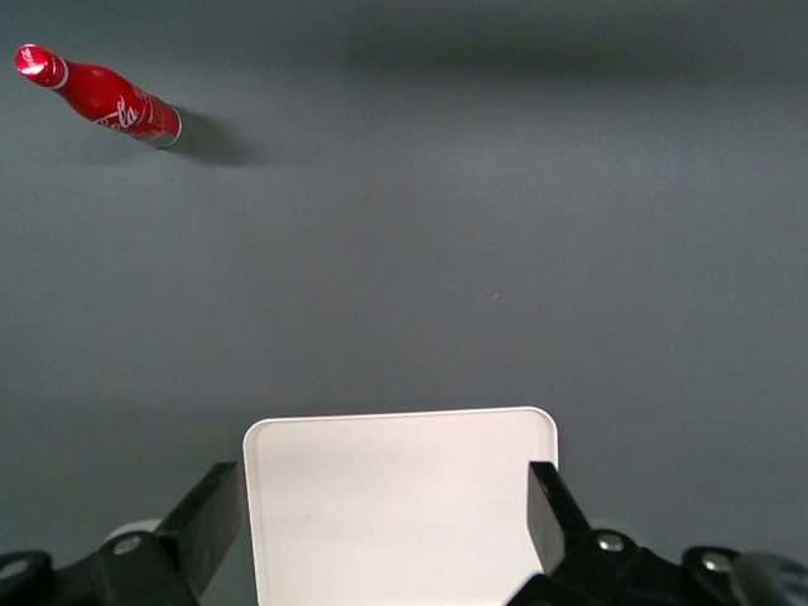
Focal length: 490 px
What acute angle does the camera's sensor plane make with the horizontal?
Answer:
5 degrees
